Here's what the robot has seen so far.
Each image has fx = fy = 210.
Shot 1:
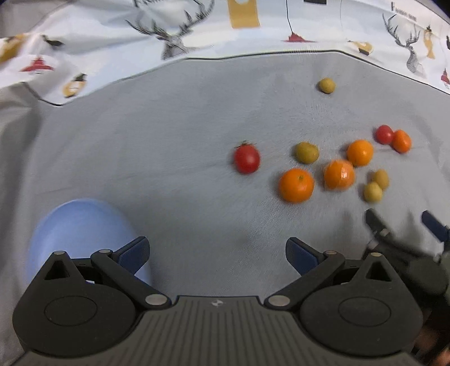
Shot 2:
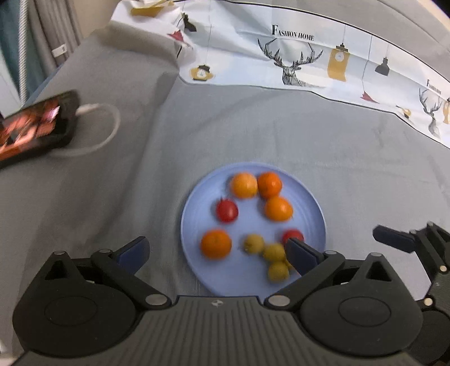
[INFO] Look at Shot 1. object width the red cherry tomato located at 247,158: 1.3 inches
